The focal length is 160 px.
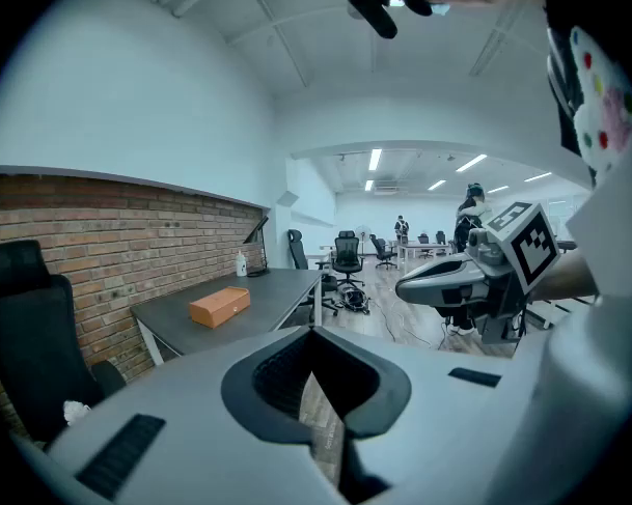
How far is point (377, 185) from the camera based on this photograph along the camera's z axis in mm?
5241

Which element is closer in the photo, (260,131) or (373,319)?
(260,131)

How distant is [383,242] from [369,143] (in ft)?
11.202

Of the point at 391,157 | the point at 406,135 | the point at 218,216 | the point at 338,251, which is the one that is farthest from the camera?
the point at 391,157

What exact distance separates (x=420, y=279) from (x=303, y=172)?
330.6 centimetres

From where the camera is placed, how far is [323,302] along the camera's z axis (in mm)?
2368

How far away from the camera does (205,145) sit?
87.1 centimetres

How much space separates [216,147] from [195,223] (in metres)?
0.626

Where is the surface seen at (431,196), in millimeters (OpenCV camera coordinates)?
(4318, -2084, 4865)

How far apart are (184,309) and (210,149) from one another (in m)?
1.119

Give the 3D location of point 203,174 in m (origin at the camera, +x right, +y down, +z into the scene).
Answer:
(-0.806, -0.557, 0.905)

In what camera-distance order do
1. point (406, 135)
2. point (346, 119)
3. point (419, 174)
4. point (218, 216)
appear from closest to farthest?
1. point (218, 216)
2. point (406, 135)
3. point (346, 119)
4. point (419, 174)

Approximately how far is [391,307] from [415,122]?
2.519m

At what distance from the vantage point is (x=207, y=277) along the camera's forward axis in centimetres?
111.7

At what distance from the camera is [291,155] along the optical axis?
182.7 centimetres

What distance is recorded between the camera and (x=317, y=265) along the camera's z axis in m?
2.606

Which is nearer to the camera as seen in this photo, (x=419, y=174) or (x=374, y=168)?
(x=374, y=168)

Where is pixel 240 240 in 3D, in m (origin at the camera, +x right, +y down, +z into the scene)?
(-0.786, -0.127, 1.519)

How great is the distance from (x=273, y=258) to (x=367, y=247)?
413.0 centimetres

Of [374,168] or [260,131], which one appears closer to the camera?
[260,131]

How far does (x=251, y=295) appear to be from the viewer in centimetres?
87.7

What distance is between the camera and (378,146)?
1.621 m

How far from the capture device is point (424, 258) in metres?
4.837
